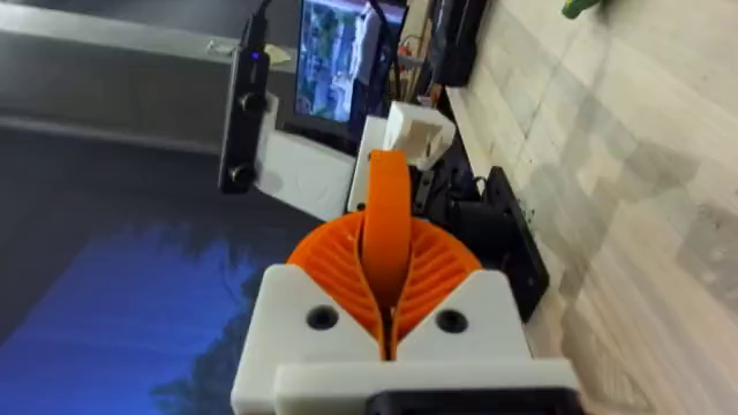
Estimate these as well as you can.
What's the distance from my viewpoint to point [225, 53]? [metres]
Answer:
3.01 m.
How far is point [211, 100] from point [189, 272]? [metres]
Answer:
1.27 m.
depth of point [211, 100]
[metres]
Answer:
3.07 m.
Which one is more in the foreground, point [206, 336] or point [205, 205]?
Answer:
Point [206, 336].
